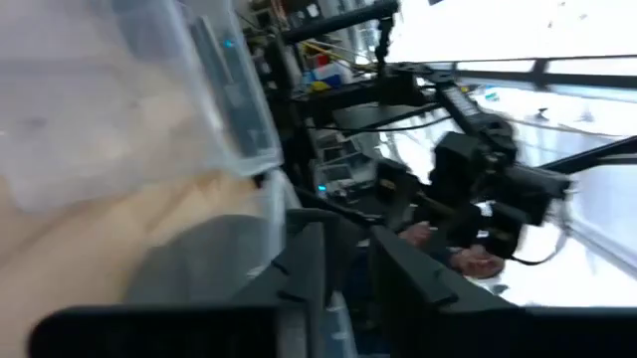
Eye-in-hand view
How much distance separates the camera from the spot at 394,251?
8.3 cm

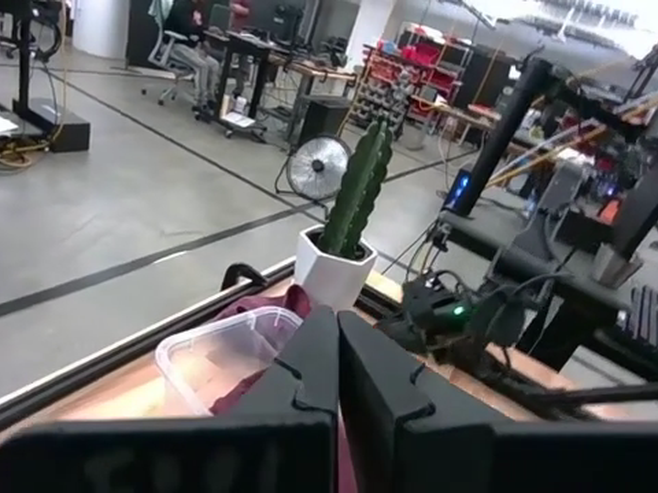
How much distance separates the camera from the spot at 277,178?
390.9 cm

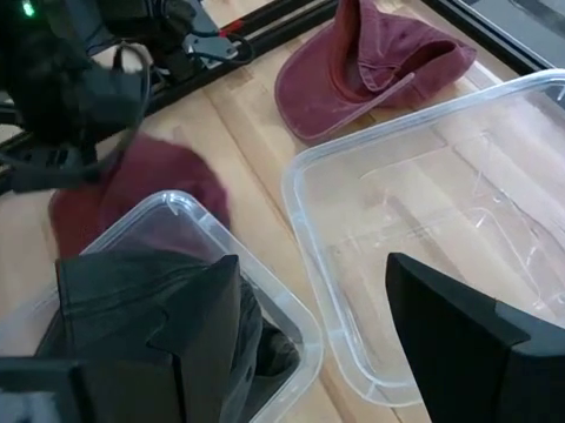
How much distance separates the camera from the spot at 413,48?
49.2 cm

